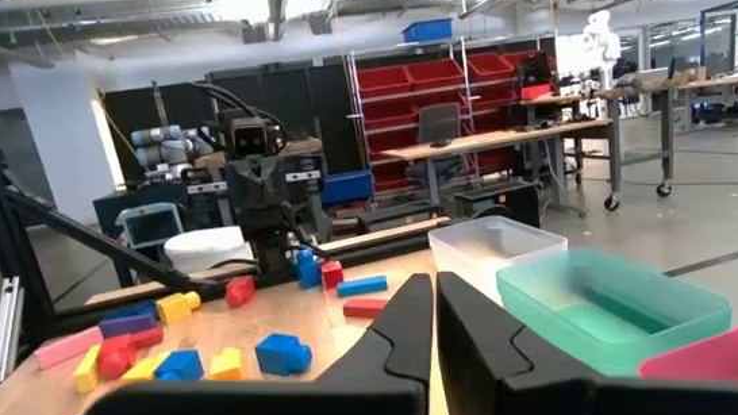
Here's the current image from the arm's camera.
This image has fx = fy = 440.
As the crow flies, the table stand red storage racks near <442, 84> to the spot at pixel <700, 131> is 324.2 cm.
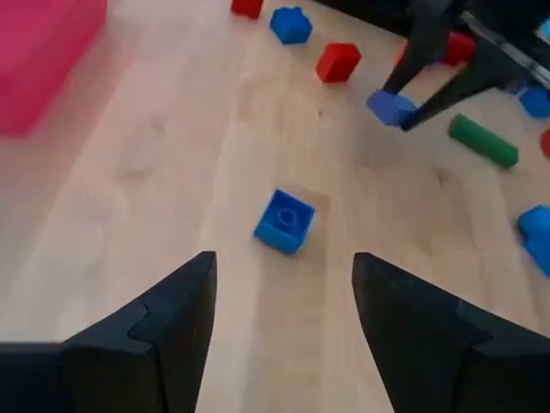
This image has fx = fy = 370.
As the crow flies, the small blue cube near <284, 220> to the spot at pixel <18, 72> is 18.4 cm.
